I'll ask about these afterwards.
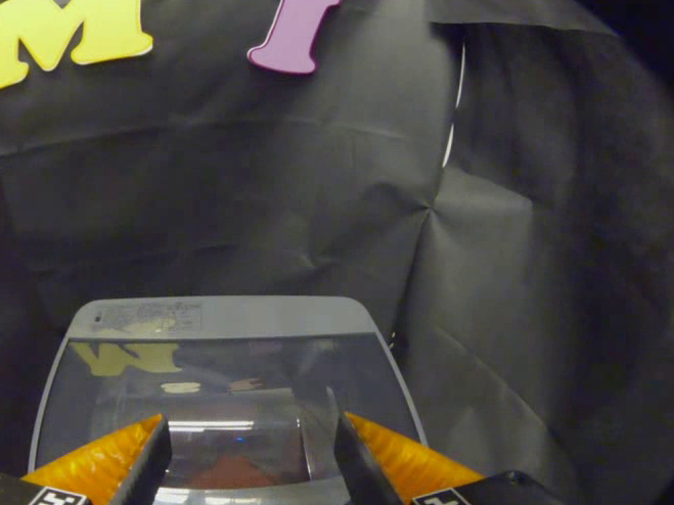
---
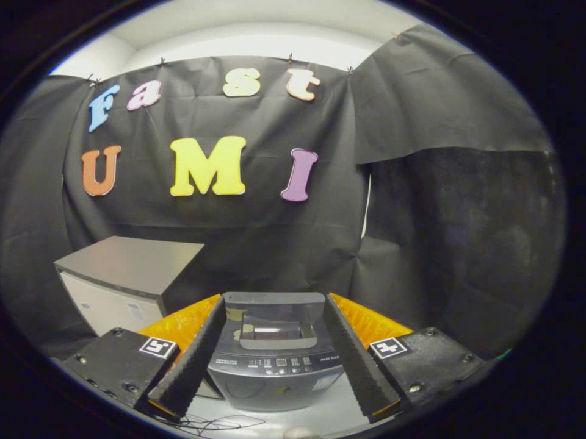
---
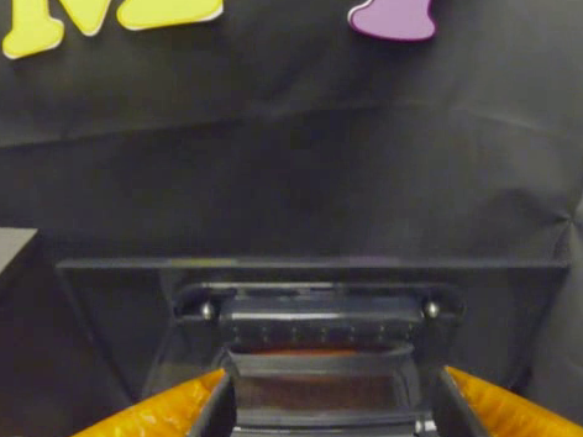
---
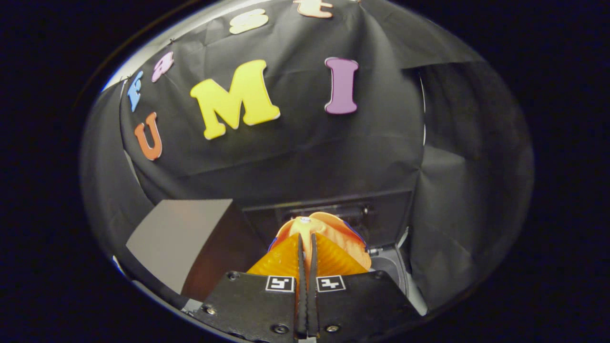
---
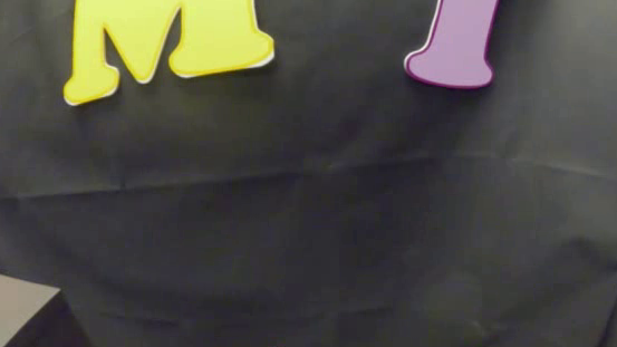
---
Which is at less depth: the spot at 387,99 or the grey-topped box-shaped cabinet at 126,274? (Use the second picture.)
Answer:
grey-topped box-shaped cabinet at 126,274
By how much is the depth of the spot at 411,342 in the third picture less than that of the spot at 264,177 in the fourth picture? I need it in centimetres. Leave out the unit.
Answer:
45.5
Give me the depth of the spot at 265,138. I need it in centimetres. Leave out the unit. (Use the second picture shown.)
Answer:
83.3
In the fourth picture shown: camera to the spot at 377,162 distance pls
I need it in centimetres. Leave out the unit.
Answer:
67.5
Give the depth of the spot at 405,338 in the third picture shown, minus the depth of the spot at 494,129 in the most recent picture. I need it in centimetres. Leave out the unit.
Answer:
-26.3
